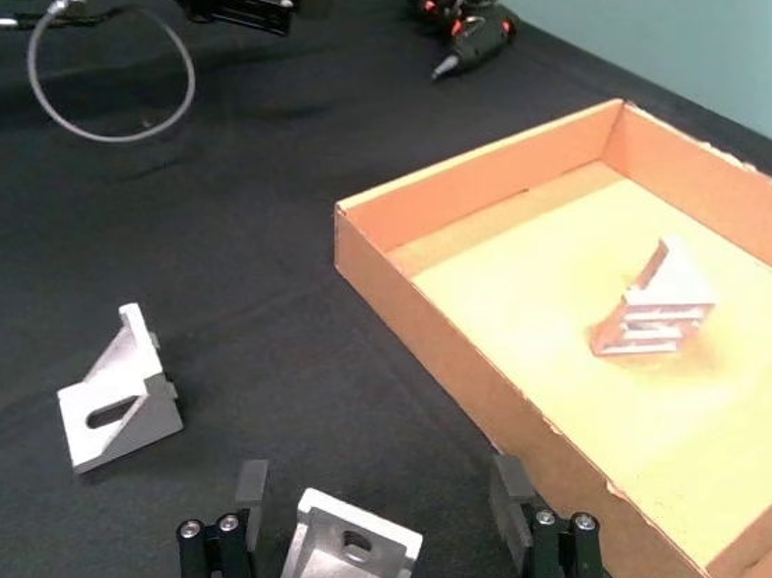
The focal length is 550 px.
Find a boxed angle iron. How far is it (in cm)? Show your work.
Pixel: (655, 308)
Opposite edges: (629, 354), (695, 262)
Size in the image = √((695 − 629)² + (354 − 262)²) = 113 px
Real size ≈ 4.7 cm
Depth = focal length × real size ÷ size in the image = 550 × 4.7 ÷ 113 = 22.9 cm
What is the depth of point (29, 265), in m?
0.27
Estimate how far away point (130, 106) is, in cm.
37.1
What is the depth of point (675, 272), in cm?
22.7
